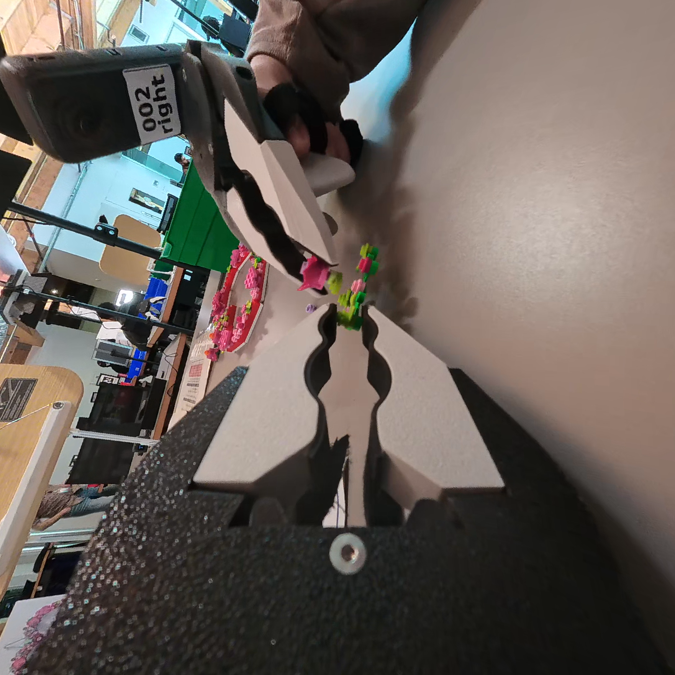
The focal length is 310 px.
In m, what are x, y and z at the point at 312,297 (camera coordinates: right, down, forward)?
(-0.019, -0.031, 0.242)

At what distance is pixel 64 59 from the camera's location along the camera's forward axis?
0.517ft

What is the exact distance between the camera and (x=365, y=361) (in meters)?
0.165

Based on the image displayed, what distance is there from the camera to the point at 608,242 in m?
0.087

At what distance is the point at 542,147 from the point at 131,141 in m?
0.226

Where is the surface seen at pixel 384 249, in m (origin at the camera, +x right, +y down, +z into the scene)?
(0.028, -0.051, 0.178)

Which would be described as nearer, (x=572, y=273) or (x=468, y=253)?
(x=572, y=273)

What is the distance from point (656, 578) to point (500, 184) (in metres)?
0.128

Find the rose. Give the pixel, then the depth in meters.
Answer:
(313, 277), 0.157 meters

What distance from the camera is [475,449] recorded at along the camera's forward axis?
7.0 centimetres

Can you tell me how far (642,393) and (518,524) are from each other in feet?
0.160

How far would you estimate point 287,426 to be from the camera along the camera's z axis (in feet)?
0.250

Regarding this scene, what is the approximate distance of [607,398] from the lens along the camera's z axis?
0.256 feet

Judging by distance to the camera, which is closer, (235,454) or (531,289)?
(235,454)

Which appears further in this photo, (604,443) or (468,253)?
(468,253)

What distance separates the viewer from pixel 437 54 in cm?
18.6

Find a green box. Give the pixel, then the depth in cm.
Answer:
[200, 226], 48.7 cm

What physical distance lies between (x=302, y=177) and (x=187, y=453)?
131 millimetres

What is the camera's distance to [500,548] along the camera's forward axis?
0.174 ft
